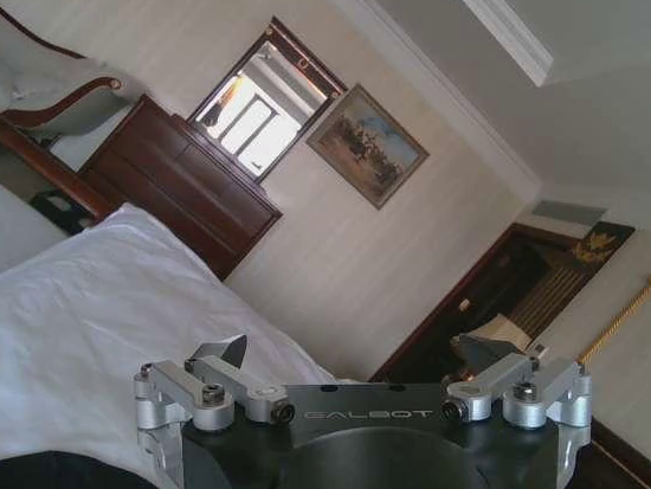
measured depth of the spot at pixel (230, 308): 1.49 meters
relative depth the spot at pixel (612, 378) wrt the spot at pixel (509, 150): -1.52 meters
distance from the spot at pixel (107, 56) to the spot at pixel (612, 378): 3.61 meters
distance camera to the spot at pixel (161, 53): 3.24 meters
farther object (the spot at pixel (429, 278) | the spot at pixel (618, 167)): the spot at pixel (429, 278)
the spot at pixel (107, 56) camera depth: 3.19 meters
